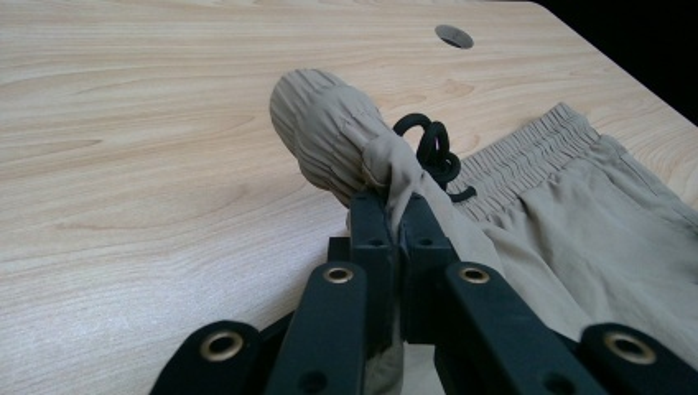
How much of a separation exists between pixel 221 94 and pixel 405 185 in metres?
0.214

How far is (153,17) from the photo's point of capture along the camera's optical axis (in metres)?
0.306

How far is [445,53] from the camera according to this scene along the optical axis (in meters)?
0.396

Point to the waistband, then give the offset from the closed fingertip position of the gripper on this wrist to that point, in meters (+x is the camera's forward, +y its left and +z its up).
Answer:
(330,137), offset (0.008, 0.017, 0.027)

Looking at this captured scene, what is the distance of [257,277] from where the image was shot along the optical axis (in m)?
0.195

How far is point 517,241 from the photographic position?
0.821 feet

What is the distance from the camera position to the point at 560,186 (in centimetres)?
30.0

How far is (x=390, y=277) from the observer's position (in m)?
0.080

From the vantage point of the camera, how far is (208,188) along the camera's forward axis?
0.722 ft

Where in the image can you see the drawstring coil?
(432,148)

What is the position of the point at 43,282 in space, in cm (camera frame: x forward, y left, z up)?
(16.8, 14.4, -4.1)

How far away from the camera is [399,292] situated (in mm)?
86

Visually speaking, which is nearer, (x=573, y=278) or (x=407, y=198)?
(x=407, y=198)

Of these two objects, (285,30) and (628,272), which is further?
(285,30)

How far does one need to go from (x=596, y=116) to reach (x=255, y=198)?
39.2 centimetres

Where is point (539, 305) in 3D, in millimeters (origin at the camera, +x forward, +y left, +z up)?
(226, -122, -69)

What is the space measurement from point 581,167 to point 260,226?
0.950 feet

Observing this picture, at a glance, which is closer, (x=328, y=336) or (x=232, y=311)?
(x=328, y=336)

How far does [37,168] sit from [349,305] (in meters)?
0.225
